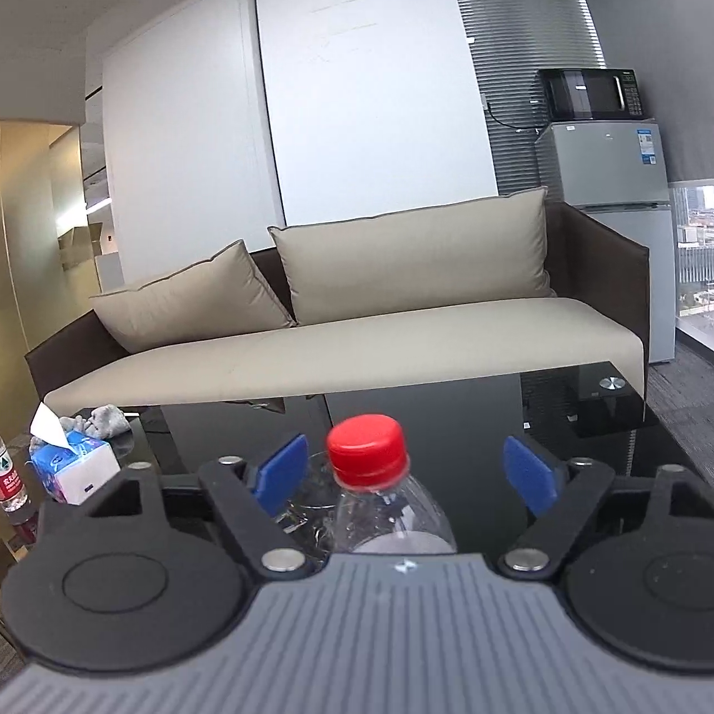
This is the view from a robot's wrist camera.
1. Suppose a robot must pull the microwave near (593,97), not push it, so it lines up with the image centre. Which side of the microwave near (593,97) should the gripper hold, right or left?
left
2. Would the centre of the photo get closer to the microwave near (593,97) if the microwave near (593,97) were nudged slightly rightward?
no
